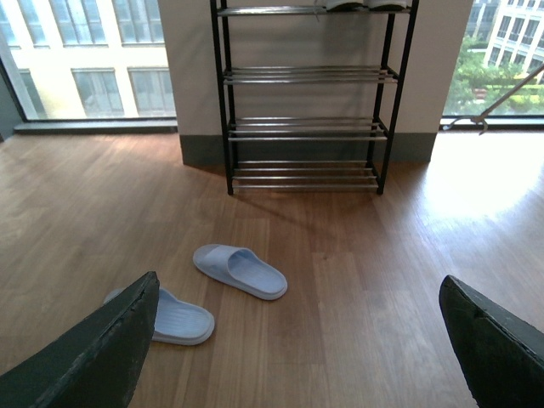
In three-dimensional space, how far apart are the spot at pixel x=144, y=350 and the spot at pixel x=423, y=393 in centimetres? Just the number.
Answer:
64.4
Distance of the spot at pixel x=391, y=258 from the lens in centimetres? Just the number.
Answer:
86.1
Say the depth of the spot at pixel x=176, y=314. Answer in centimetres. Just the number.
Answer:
69.3
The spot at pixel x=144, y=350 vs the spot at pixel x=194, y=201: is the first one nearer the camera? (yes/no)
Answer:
Yes.
